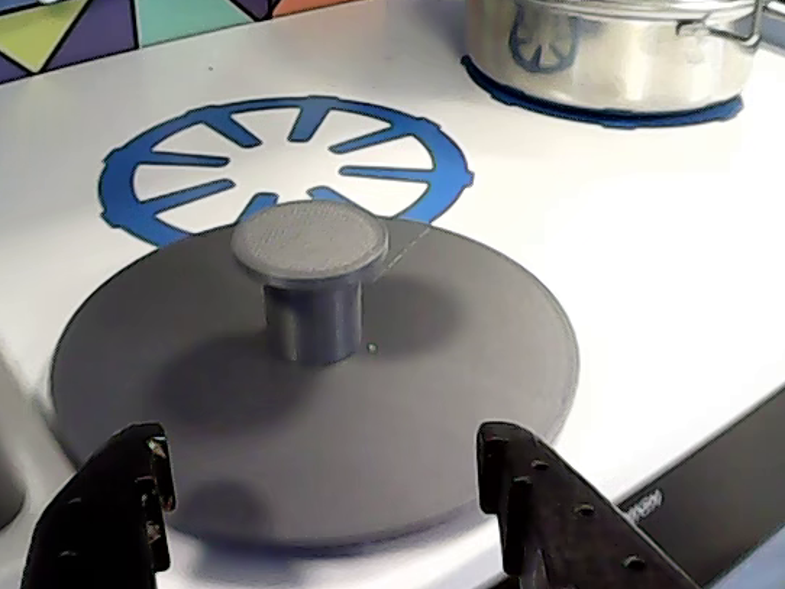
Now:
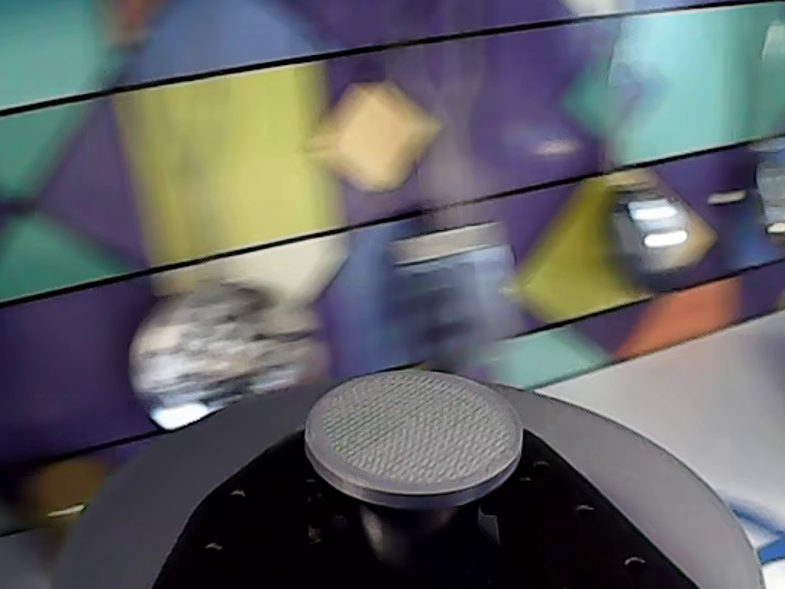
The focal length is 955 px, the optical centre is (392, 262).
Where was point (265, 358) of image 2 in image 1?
out of view
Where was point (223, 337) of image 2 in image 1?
out of view
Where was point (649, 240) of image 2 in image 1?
out of view
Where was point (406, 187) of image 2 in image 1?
out of view
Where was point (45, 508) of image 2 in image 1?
out of view
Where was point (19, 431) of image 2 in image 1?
out of view
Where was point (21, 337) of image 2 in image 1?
out of view
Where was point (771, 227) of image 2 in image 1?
out of view
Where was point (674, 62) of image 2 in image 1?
out of view
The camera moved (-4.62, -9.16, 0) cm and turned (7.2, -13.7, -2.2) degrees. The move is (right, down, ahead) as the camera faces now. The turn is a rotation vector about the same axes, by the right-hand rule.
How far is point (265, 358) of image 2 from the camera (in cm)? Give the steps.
In image 1: out of view, so can't triangulate
Estimated depth ≈ 33.5 cm
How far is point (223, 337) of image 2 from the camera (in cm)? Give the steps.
In image 1: out of view, so can't triangulate
Estimated depth ≈ 32.5 cm
